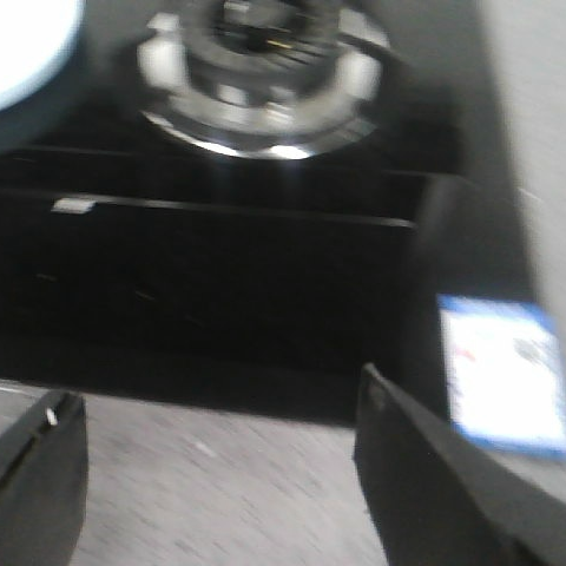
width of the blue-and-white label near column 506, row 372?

5.3 centimetres

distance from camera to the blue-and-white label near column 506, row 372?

26.6 centimetres

